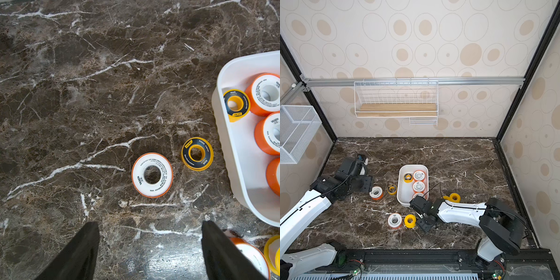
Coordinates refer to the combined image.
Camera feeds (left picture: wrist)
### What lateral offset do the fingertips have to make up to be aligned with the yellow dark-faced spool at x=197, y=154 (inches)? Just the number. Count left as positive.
-3.6

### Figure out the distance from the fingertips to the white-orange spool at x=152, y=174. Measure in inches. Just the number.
7.8

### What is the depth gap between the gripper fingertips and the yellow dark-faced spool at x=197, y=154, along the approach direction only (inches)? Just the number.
7.5

